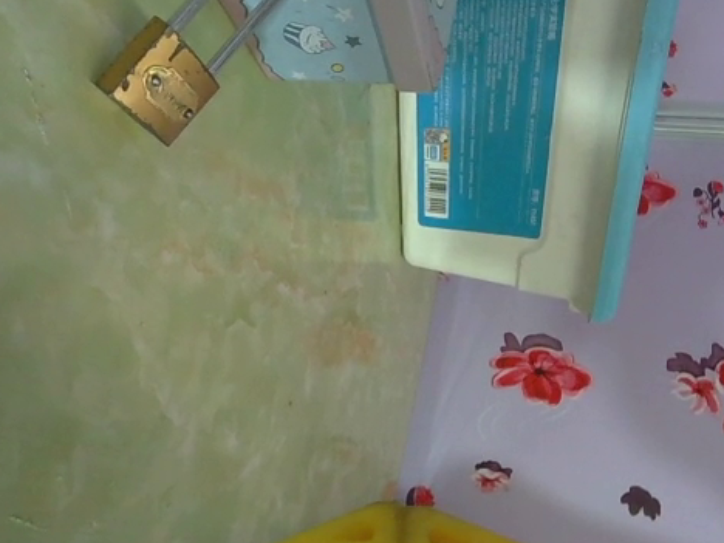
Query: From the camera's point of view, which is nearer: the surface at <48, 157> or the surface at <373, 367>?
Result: The surface at <48, 157>
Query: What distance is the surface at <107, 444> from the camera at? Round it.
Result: Around 20 centimetres
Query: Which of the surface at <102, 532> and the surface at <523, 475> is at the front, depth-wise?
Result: The surface at <102, 532>
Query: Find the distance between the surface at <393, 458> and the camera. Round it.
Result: Around 61 centimetres
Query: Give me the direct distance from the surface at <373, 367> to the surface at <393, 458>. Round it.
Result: Around 16 centimetres
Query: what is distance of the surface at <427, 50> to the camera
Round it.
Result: Around 24 centimetres
